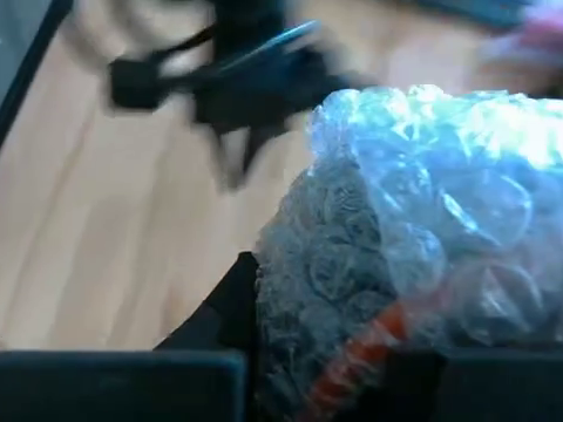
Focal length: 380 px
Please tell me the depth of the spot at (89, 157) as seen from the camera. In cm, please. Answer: 40.1 cm
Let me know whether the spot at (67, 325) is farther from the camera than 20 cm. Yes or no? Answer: yes
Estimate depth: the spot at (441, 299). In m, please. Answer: 0.069 m
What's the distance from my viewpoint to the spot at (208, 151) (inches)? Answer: 17.3 in
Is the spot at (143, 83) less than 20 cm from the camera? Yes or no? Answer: no
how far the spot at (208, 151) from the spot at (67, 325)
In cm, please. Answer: 23.4 cm
